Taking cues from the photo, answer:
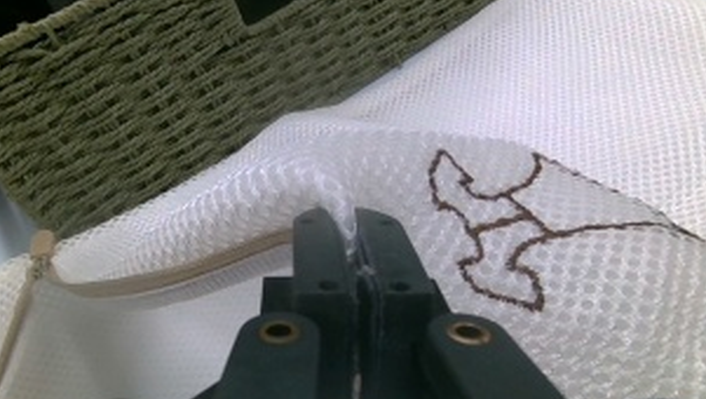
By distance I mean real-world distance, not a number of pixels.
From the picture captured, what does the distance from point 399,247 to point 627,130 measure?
0.699 ft

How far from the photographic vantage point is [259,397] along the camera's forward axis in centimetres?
5.9

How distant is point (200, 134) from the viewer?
0.943 feet

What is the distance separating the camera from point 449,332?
0.075 metres

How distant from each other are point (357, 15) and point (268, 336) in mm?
280

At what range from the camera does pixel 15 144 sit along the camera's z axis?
23.0cm

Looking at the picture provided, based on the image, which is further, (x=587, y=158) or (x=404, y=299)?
(x=587, y=158)

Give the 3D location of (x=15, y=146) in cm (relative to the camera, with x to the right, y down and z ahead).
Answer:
(-16.3, -2.6, 23.0)

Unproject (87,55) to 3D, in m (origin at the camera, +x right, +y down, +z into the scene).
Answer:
(-0.127, -0.070, 0.235)

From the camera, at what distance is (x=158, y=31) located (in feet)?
0.825

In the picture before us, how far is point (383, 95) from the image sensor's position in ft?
1.080

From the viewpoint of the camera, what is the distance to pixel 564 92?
0.971 feet

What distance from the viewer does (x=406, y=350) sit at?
0.083 meters

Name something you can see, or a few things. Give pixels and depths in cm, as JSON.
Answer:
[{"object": "basket wall", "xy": [212, 69], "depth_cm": 27.7}]

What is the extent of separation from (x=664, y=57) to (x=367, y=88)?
165mm

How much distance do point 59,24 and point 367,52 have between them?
0.182 meters

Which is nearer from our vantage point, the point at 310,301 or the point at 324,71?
the point at 310,301

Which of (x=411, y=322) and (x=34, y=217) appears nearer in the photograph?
(x=411, y=322)
